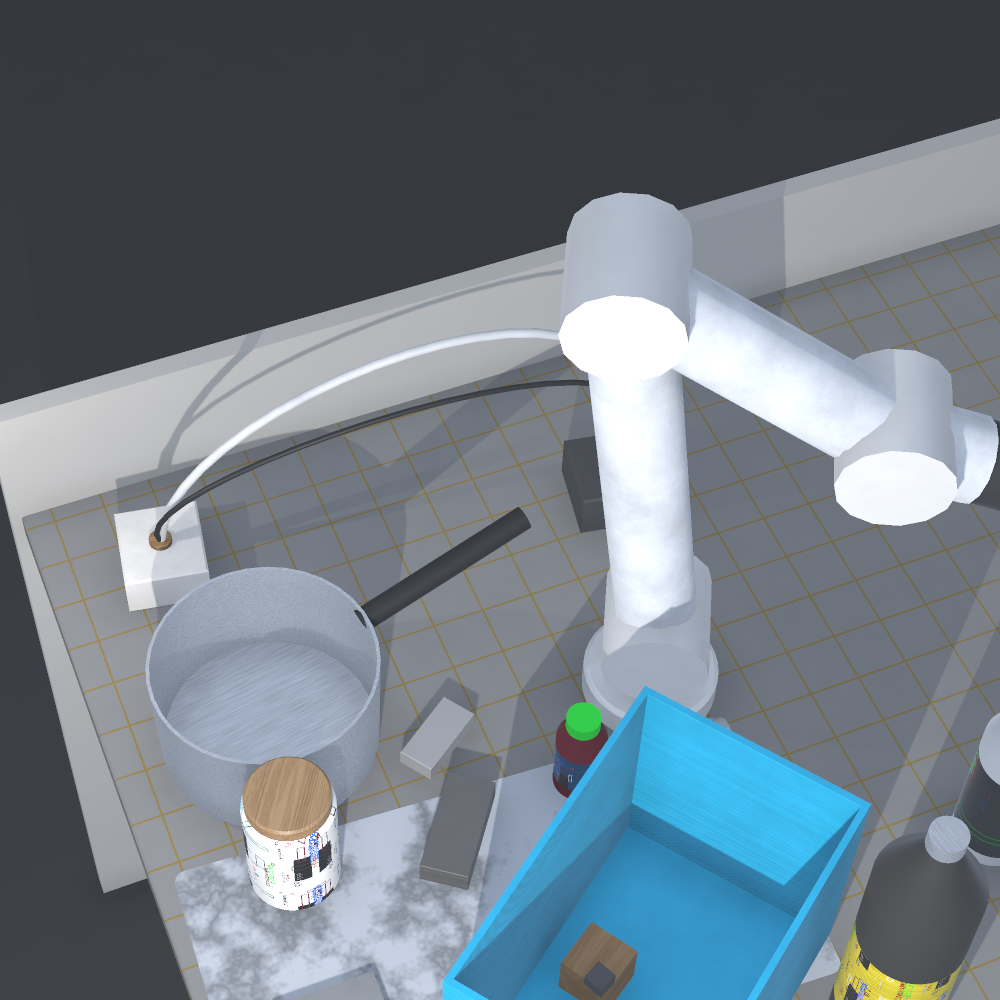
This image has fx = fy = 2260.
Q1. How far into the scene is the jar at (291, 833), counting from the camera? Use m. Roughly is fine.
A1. I'd say 1.8 metres.

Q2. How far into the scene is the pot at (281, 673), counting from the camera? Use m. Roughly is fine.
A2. I'd say 2.0 metres.

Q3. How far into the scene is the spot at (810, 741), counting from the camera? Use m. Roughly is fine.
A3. I'd say 2.0 metres.

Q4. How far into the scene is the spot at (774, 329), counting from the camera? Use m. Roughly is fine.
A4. I'd say 1.7 metres.

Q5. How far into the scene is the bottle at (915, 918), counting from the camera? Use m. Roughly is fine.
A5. I'd say 1.7 metres.

